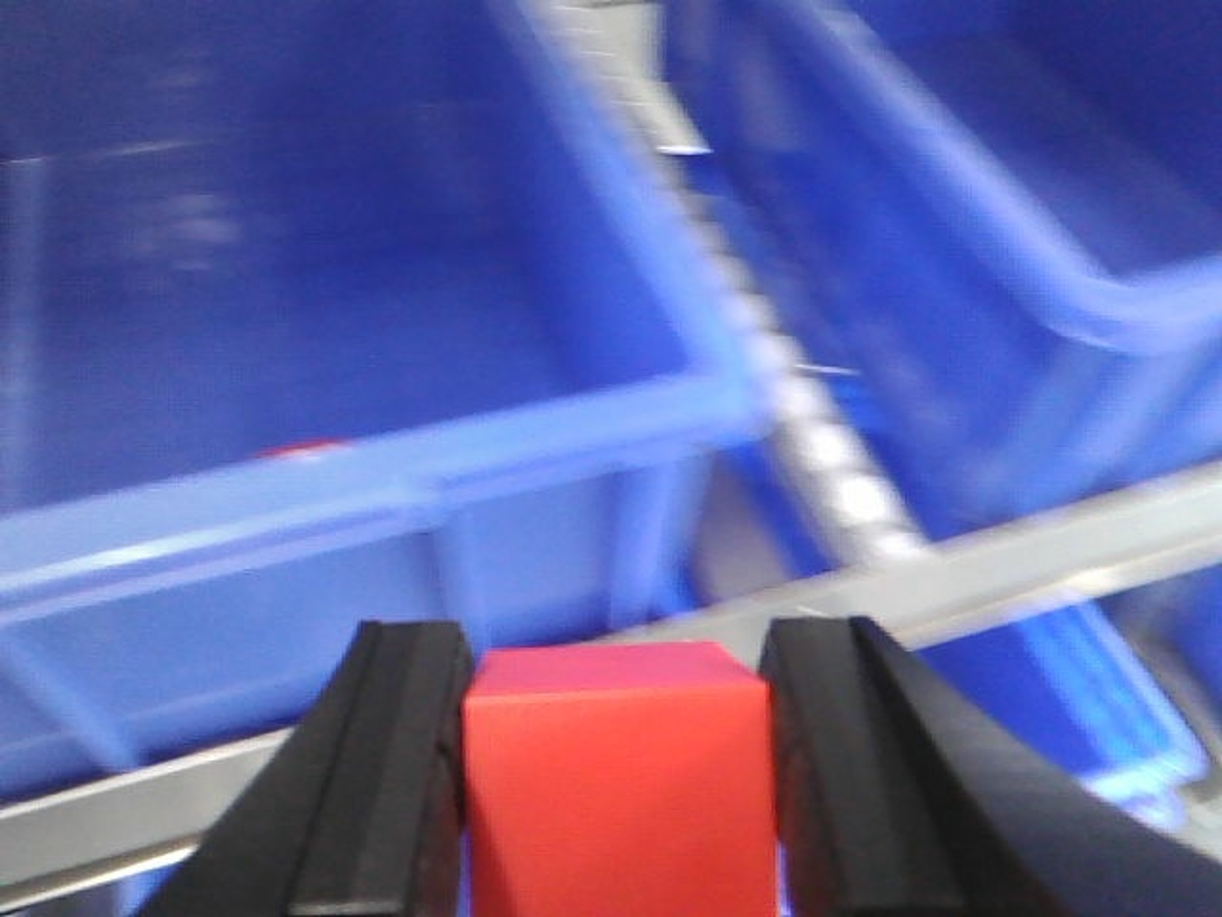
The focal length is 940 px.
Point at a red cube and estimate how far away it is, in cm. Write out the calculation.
Pixel: (621, 765)
Endpoints: (467, 786), (773, 778)
Apparent size = sqrt((773 - 467)^2 + (786 - 778)^2) = 306 px
True size ≈ 3.2 cm
Depth = focal length * true size / apparent size = 940 * 3.2 / 306 = 9.8 cm
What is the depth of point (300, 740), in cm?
9.0
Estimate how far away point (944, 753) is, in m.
0.080
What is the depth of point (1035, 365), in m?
0.390
